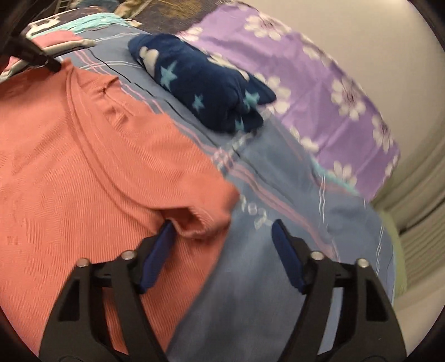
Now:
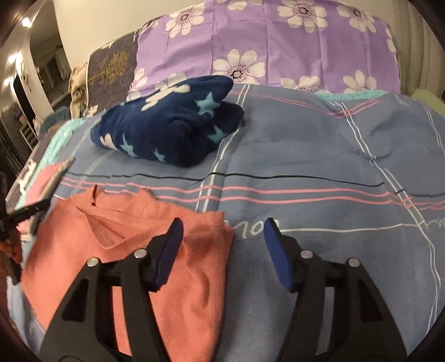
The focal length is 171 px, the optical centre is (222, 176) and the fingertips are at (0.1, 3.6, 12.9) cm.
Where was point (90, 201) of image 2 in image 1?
[102, 86]
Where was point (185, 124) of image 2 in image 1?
[236, 98]
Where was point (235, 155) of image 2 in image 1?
[248, 149]
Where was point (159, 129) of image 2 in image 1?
[219, 84]
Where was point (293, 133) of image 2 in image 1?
[283, 168]
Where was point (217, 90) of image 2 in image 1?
[263, 96]
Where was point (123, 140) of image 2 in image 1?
[169, 66]
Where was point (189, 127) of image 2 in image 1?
[235, 103]
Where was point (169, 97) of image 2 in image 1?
[235, 71]
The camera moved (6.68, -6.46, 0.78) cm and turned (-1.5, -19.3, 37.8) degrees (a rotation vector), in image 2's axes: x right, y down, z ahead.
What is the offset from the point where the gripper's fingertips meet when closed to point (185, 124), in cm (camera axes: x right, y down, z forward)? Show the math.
In image 1: (236, 98)
Lens distortion: small
Without the rotation = (236, 98) rotated by (1.5, 19.3, -37.8) degrees = (237, 80)
Parallax in x = 237 - 185 = 52 px
Pixels from centre = 237 - 222 = 15 px
Depth = (focal length * move right - pixels from centre * move ahead) / parallax = (171 * 6.68 - 15 * 0.78) / 52 = (1142.28 - 11.7) / 52 = 1130.58 / 52 = 21.7 cm
Right of the camera ≈ -5.0 cm
Down from the camera ≈ -7.0 cm
Offset = (right, down, depth) - fingertips = (-5.0, -7.0, 21.7) - (0.1, 3.6, 12.9) = (-5.1, -10.6, 8.8) cm
If I closed now, would that point be between the fingertips? no
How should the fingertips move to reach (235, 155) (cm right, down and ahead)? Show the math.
In image 1: (248, 149)
Lens distortion: small
Without the rotation = (248, 149) rotated by (1.5, 19.3, -37.8) degrees = (281, 111)
Parallax in x = 281 - 235 = 46 px
Pixels from centre = 281 - 222 = 59 px
Depth = (focal length * move right - pixels from centre * move ahead) / parallax = (171 * 6.68 - 59 * 0.78) / 46 = (1142.28 - 46.02) / 46 = 1096.26 / 46 = 23.8 cm
Right of the camera = (x - centre x) * depth / focal length = (235 - 222) * 23.8 / 171 = 1.8 cm
Down from the camera = (y - centre y) * depth / focal length = (155 - 176) * 23.8 / 171 = -2.9 cm
Offset = (right, down, depth) - fingertips = (1.8, -2.9, 23.8) - (0.1, 3.6, 12.9) = (1.7, -6.5, 10.9) cm
If I closed now, would that point be between the fingertips? no
